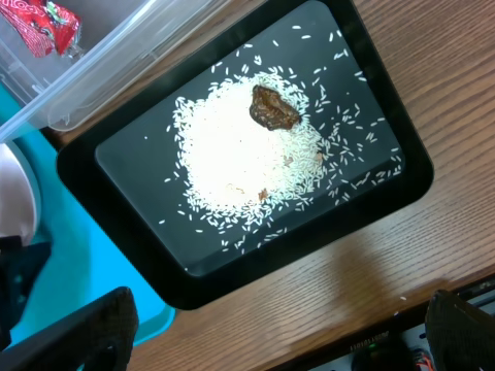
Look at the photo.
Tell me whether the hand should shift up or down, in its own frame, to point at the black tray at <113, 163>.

down

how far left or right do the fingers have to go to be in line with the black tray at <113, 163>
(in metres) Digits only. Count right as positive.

-0.159

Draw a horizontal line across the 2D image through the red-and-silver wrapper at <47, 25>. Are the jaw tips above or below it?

Below

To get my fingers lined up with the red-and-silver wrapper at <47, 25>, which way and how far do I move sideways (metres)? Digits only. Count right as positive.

-0.161

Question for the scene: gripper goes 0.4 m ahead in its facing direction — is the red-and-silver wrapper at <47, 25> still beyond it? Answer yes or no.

No

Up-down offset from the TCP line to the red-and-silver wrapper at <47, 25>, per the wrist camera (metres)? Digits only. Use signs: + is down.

-0.076

